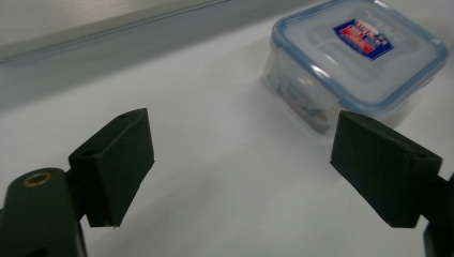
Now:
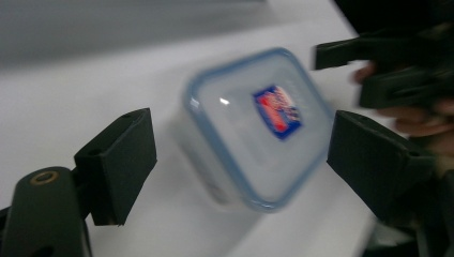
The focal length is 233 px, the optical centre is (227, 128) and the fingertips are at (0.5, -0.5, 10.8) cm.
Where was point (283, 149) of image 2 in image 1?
[376, 66]
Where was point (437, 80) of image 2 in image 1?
out of view
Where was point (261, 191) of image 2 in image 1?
[362, 98]
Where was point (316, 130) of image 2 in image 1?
[412, 51]
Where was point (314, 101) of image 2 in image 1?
[403, 28]
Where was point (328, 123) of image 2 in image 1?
[427, 44]
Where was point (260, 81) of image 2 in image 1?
[340, 19]
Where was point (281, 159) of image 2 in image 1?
[376, 74]
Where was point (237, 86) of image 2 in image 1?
[317, 25]
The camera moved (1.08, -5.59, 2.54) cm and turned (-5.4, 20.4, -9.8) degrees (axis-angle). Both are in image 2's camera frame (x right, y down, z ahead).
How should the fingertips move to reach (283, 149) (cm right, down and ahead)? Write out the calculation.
In image 1: (376, 66)
Lens distortion: small
Corrected for the turn = (376, 66) rotated by (5.4, -20.4, 9.8) degrees = (288, 70)
Shift in y = 70 - 149 = -79 px
Pixels from centre = 70 - 128 = -58 px
Depth = (focal length * move down - pixels from centre * move ahead) / shift = (233 * (-5.59) - (-58) * 2.54) / (-79) = (-1302.47 - (-147.32)) / (-79) = -1155.15 / (-79) = 14.6 cm
Right of the camera = (x - centre x) * depth / focal length = (283 - 227) * 14.6 / 233 = 3.5 cm
Down from the camera = (y - centre y) * depth / focal length = (149 - 128) * 14.6 / 233 = 1.3 cm
Offset = (right, down, depth) - fingertips = (3.5, 1.3, 14.6) - (0.5, -0.5, 10.8) = (3.0, 1.8, 3.8) cm
If I closed now, would that point be between the fingertips? no
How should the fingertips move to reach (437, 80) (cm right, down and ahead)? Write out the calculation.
In image 1: out of view, so can't triangulate
Depth by eye ≈ 16.1 cm
Right of the camera ≈ 14.7 cm
Down from the camera ≈ -3.3 cm
Offset = (right, down, depth) - fingertips = (14.7, -3.3, 16.1) - (0.5, -0.5, 10.8) = (14.2, -2.8, 5.3) cm
If I closed now, would that point be between the fingertips? no
